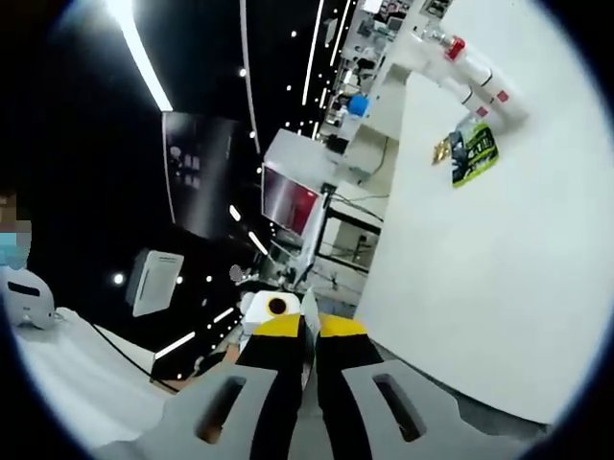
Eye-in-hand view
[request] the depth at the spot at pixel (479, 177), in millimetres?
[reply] Around 217 mm
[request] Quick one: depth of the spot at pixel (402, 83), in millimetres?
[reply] Around 2076 mm
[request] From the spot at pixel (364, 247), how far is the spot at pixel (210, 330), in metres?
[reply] Around 4.818 m
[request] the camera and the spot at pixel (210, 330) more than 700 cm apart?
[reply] No
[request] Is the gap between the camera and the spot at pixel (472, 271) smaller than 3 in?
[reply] No
